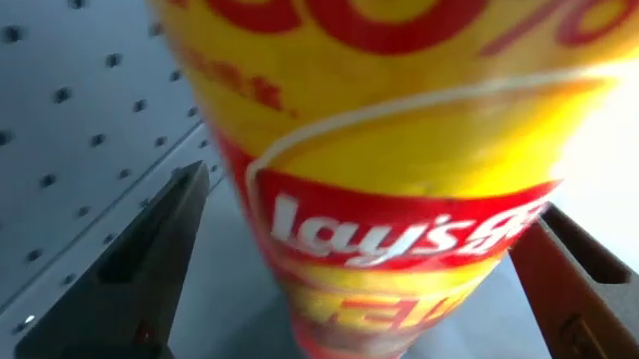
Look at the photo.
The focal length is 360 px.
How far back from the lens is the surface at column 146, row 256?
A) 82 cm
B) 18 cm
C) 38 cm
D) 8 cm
D) 8 cm
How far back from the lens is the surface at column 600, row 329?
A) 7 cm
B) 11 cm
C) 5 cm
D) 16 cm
A) 7 cm
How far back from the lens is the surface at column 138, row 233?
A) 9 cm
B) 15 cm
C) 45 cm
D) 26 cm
A) 9 cm
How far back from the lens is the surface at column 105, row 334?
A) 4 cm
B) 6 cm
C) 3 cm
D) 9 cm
B) 6 cm
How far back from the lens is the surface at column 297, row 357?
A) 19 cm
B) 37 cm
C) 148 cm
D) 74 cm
A) 19 cm
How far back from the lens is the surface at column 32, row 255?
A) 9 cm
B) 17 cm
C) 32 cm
B) 17 cm
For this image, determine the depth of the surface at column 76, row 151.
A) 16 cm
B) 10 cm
A) 16 cm
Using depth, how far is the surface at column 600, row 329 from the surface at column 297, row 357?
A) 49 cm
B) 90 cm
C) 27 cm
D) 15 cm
D) 15 cm
